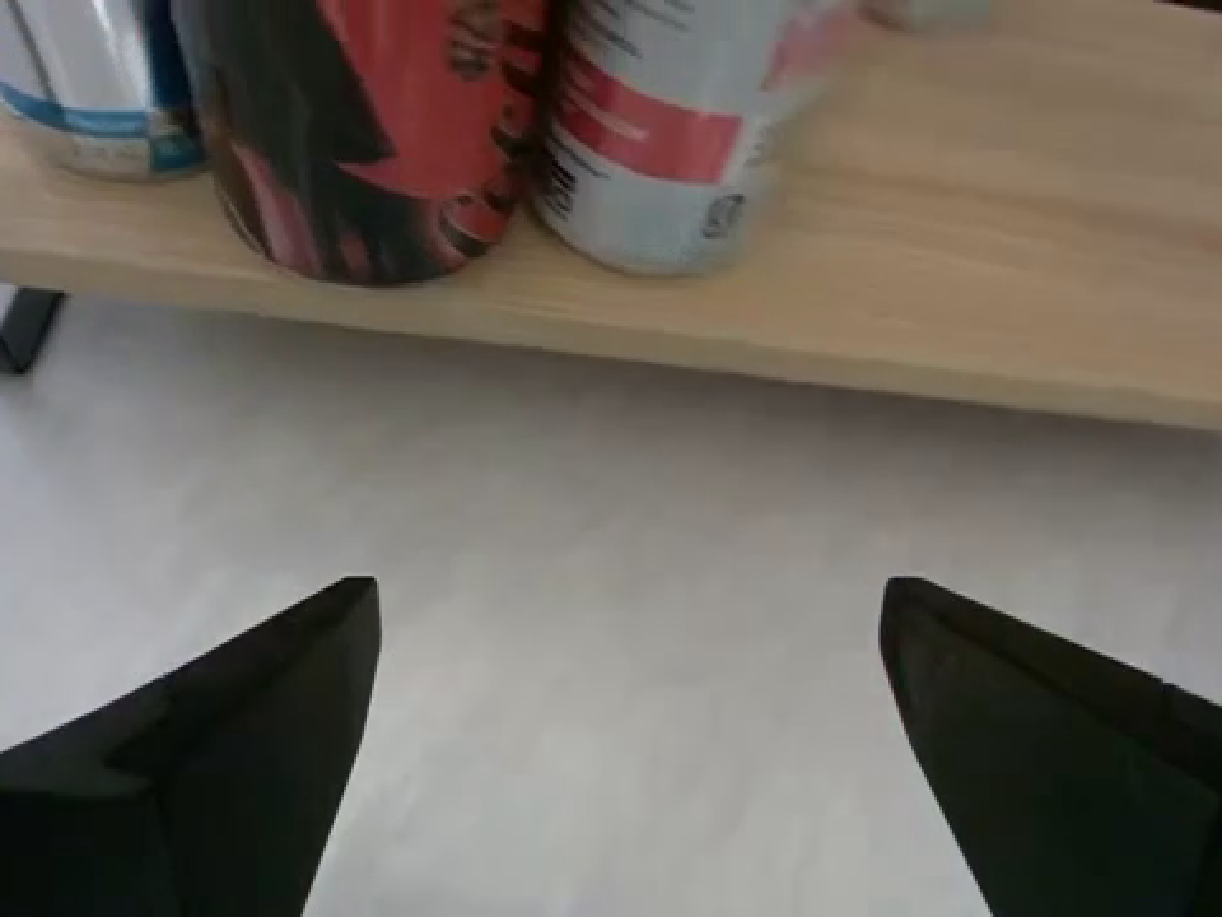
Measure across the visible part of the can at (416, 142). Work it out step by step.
Physical size ≈ 6.2 cm
Endpoints: (207, 142), (535, 142)
Size in the image = 535 - 207 = 328 px
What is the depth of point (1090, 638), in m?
0.218
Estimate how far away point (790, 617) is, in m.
0.206
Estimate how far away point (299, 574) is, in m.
0.191
